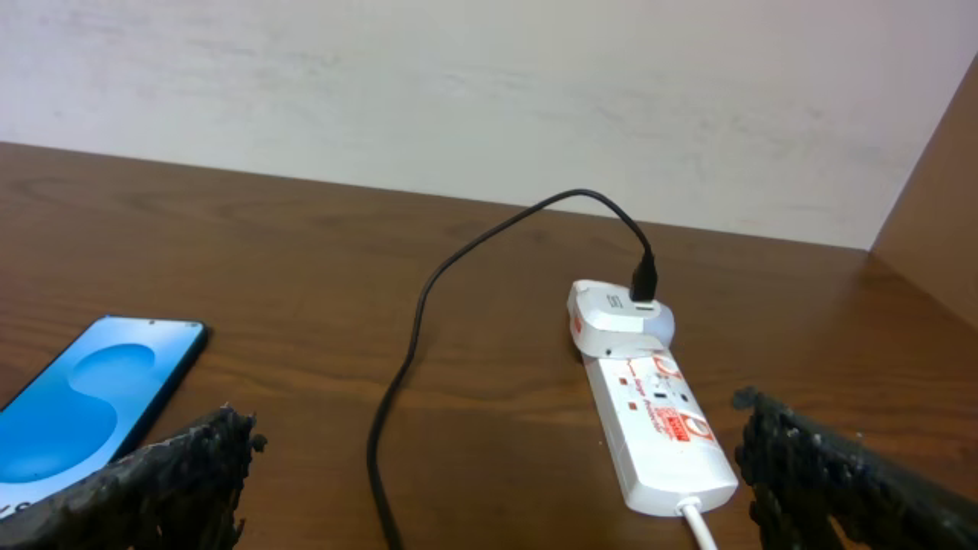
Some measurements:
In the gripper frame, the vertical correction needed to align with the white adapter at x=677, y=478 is 134 millimetres down.
